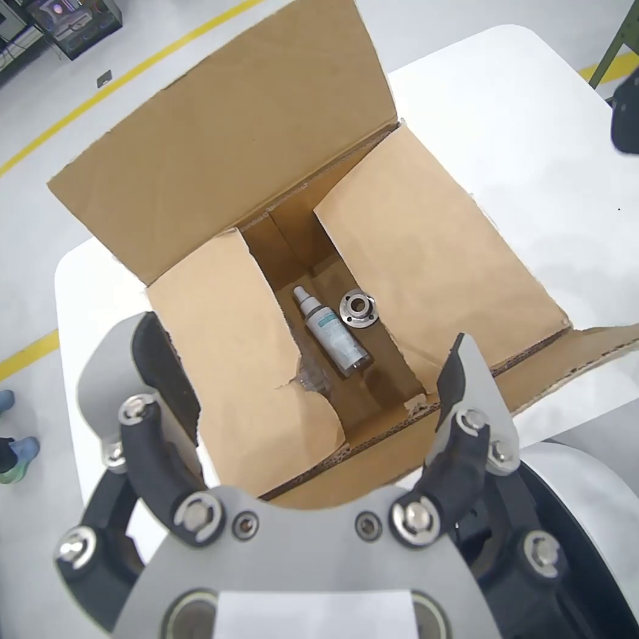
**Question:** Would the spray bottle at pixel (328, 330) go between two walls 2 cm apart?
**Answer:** nope

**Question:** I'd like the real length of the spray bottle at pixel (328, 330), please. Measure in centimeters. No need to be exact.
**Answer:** I'd say 14 cm.

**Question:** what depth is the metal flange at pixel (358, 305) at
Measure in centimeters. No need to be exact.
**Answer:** It's about 39 cm away.

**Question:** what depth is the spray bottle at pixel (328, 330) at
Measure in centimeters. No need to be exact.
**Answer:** 37 cm.

